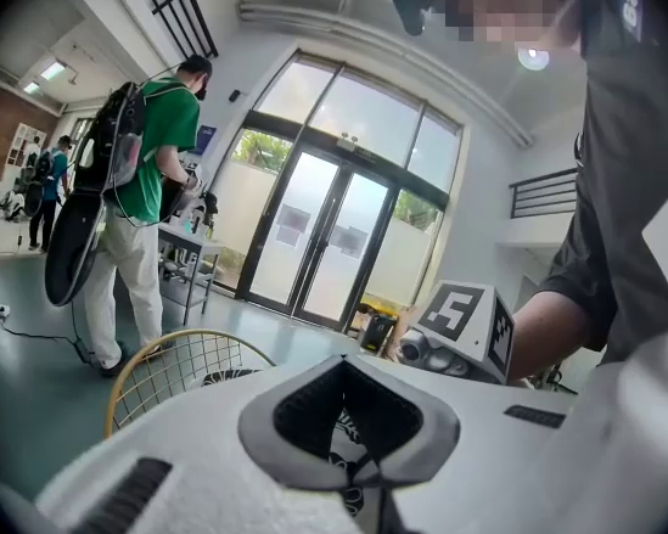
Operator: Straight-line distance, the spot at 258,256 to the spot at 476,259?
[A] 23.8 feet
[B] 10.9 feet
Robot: [B]
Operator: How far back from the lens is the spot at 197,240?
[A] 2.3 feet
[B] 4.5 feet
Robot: [B]
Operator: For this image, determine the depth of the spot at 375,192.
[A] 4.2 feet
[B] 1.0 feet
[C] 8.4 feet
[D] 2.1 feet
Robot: [C]
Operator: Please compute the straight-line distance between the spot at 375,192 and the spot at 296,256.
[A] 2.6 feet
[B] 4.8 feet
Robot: [B]
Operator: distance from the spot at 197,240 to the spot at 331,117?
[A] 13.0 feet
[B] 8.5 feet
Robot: [B]
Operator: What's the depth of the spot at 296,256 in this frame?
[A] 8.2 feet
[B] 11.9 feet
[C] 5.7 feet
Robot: [A]
